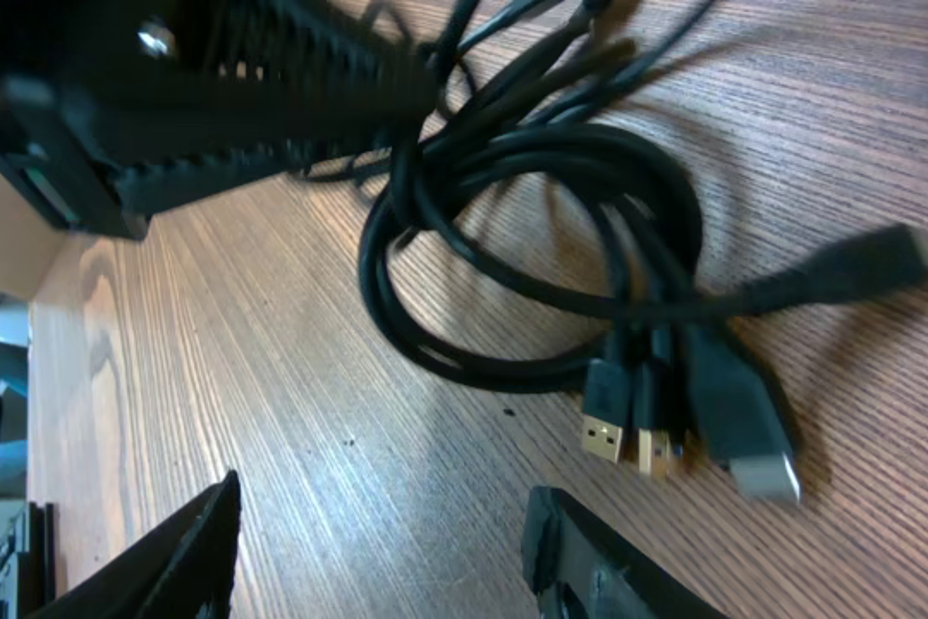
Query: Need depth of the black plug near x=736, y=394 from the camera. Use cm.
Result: The camera sees the black plug near x=736, y=394 at a depth of 13.9 cm.
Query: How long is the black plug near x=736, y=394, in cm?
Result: Tip to tip, the black plug near x=736, y=394 measures about 4.2 cm.
